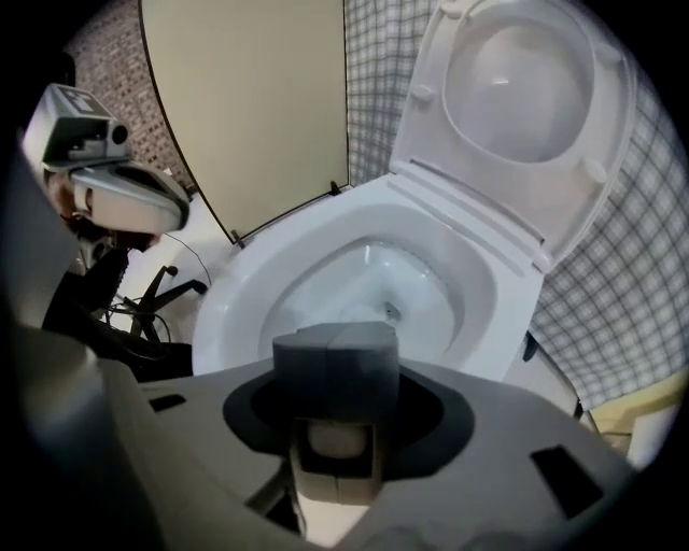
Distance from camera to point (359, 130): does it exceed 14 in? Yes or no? yes
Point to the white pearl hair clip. I can't find the white pearl hair clip in this picture.
